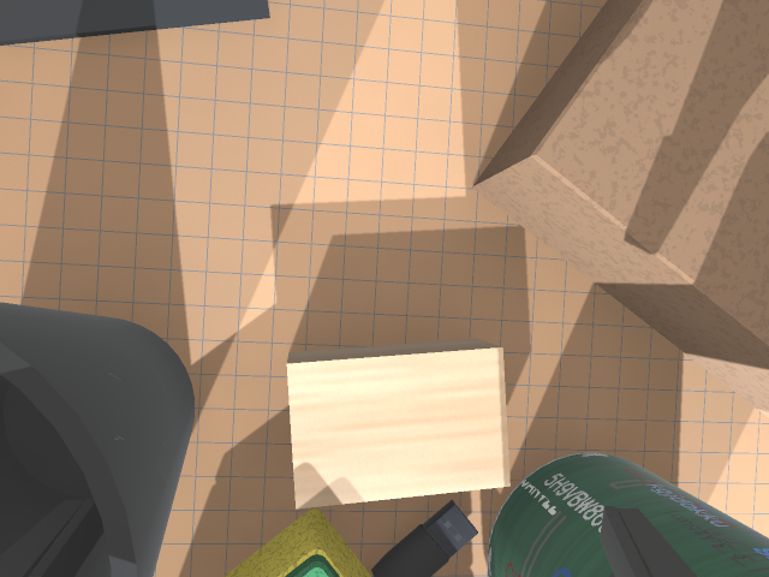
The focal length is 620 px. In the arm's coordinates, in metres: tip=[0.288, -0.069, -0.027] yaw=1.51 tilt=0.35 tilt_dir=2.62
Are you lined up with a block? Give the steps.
Block: pixel (397, 421)
Going straight down, the gripper lands at: (334, 442)
Error right in the picture ≈ 0.017 m
Error up in the picture ≈ 0.005 m
Picture right, in the arm's axes = (cos(yaw), sin(yaw)) = (cos(1.51), sin(1.51)) = (0.061, 0.998)
Picture up, in the arm's axes = (-sin(yaw), cos(yaw)) = (-0.998, 0.061)
Move = error right × picture right + error up × picture up = 0.017 × (0.061, 0.998) + 0.005 × (-0.998, 0.061) = (-0.004, 0.017) m
Target = tip + move = (0.288, -0.069) + (-0.004, 0.017) = (0.284, -0.052) m
Distance to move = √((-0.004)² + 0.017²) = 0.017 m
Lined up (within 0.02 m)? 0.017 < 0.02, so yes
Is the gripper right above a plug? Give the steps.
Plug: pixel (428, 545)
Going straight down, the gripper lands at: (334, 442)
Error right in the picture ≈ 0.029 m
Error up in the picture ≈ -0.036 m
Picture right, in the arm's axes = (cos(yaw), sin(yaw)) = (cos(1.51), sin(1.51)) = (0.061, 0.998)
Picture up, in the arm's axes = (-sin(yaw), cos(yaw)) = (-0.998, 0.061)
Move = error right × picture right + error up × picture up = 0.029 × (0.061, 0.998) + (-0.036) × (-0.998, 0.061) = (0.038, 0.027) m
Target = tip + move = (0.288, -0.069) + (0.038, 0.027) = (0.326, -0.042) m
Distance to move = √(0.038² + 0.027²) = 0.047 m
Lined up (within 0.02 m)? 0.047 ≥ 0.02, so no
